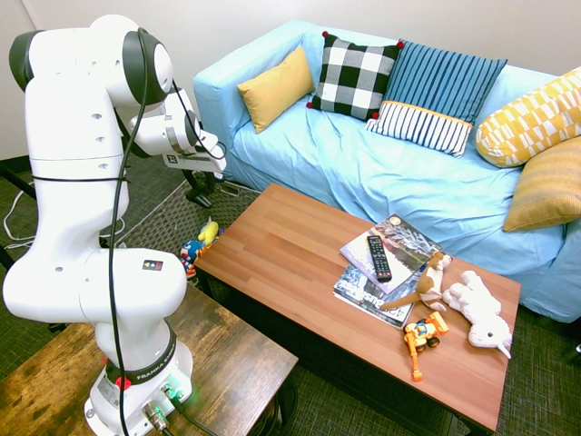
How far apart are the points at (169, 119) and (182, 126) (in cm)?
3.9
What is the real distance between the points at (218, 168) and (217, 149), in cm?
5.8
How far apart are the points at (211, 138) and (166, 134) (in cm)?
17.1
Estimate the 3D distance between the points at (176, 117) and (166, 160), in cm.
25.1
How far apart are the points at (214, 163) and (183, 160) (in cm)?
10.6
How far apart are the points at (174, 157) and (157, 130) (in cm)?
21.6
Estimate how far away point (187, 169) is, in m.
1.18
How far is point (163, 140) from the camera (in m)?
0.94
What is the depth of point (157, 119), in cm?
94.5
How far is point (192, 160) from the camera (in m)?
1.13
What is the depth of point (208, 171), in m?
1.16
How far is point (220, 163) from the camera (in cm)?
111.5
